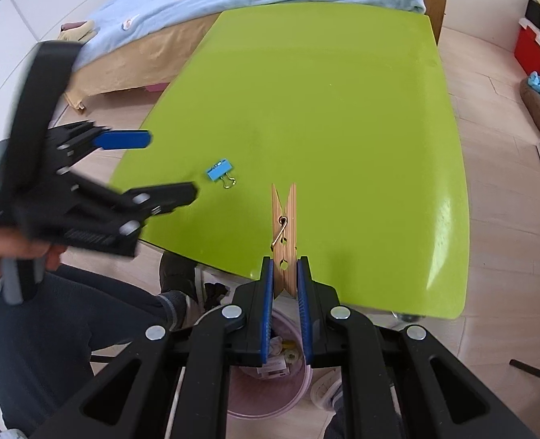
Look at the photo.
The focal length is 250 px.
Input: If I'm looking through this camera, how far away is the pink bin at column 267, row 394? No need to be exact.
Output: It's roughly 40 centimeters from the lens.
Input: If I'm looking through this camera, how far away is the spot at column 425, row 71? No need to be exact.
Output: It's roughly 26 centimeters from the lens.
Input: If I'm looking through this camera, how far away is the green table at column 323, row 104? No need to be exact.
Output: It's roughly 27 centimeters from the lens.
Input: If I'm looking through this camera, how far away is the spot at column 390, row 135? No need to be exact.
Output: It's roughly 23 centimeters from the lens.
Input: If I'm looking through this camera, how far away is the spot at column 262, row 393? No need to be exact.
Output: It's roughly 41 centimeters from the lens.
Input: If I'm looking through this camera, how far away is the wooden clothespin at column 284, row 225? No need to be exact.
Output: It's roughly 12 centimeters from the lens.
